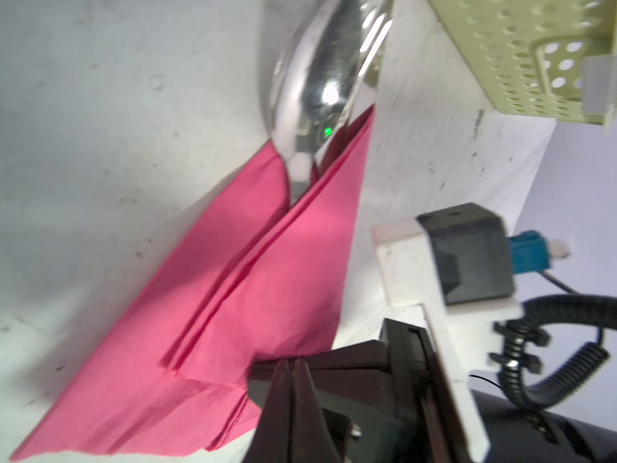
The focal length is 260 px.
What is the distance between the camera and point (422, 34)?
6.60 inches

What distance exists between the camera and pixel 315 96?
0.345 feet

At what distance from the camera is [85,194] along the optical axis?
79 millimetres

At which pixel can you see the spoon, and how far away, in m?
(311, 80), 0.101 m

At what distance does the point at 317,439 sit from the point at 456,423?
8.6 cm

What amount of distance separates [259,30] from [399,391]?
15.7cm

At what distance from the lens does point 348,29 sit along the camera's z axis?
0.099 m

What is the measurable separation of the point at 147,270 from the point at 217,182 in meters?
0.043

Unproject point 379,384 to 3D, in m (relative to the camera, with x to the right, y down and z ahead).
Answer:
(0.034, 0.069, 0.128)

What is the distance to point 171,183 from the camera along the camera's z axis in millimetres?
94

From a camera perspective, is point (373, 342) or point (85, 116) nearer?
point (85, 116)

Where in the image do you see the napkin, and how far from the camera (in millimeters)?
[250, 300], 131 millimeters

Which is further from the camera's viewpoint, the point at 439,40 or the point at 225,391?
the point at 439,40

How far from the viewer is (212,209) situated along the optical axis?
10.5 centimetres

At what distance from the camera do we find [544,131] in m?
0.440

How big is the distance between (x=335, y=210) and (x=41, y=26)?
0.121 metres

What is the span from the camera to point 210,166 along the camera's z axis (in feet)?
0.333

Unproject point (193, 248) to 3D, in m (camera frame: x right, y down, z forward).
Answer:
(-0.048, 0.007, 0.106)

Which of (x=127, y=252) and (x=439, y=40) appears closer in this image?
(x=127, y=252)
